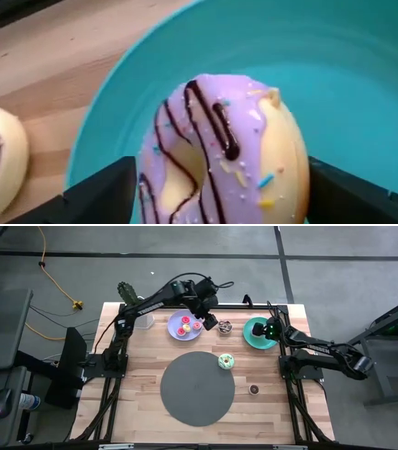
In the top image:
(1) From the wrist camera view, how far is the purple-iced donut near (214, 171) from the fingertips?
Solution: ~2.6 centimeters
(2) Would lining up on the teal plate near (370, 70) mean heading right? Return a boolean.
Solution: true
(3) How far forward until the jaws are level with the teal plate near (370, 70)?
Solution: ~2.9 centimeters
